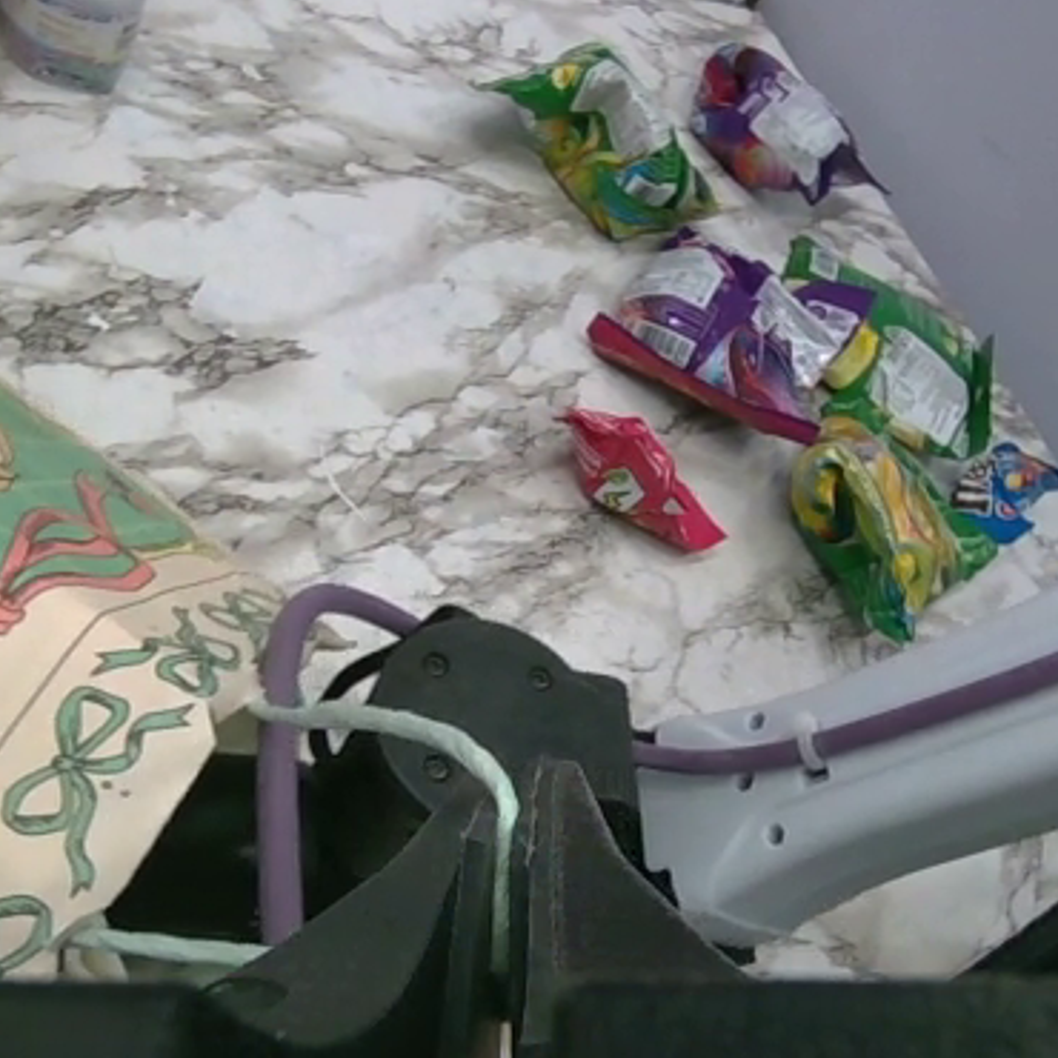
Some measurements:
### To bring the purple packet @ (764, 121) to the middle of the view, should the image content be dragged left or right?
left

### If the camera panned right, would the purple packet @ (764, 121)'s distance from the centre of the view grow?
no

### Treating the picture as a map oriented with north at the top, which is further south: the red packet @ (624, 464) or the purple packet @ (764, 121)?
the red packet

